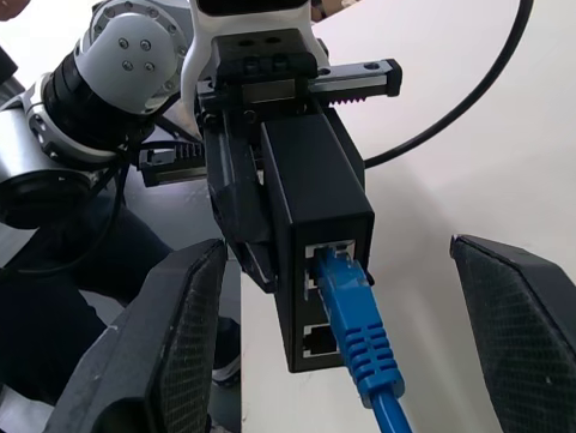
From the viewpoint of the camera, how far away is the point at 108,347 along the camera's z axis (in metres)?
0.065

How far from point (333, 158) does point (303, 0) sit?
0.207 feet

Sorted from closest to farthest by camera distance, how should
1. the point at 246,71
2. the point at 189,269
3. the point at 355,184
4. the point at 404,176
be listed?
the point at 189,269, the point at 355,184, the point at 246,71, the point at 404,176

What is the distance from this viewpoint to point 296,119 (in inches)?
5.42

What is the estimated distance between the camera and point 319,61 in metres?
0.179

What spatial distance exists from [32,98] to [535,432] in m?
0.293

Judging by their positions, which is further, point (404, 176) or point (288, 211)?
point (404, 176)

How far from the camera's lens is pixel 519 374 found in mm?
75

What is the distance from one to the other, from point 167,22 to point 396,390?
202 mm

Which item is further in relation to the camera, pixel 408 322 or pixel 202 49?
pixel 408 322

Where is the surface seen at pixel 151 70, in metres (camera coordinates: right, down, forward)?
(-0.068, -0.073, 0.236)

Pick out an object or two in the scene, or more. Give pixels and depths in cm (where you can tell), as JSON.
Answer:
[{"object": "small black box", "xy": [316, 233], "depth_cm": 10.8}, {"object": "blue Ethernet cable", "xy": [363, 354]}]

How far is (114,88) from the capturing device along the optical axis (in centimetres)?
24.4

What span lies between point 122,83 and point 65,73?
41mm

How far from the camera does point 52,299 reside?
2.265 ft

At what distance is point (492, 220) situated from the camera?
262mm

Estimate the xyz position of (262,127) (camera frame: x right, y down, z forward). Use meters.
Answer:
(-0.007, -0.025, 0.135)

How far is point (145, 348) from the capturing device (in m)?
0.065
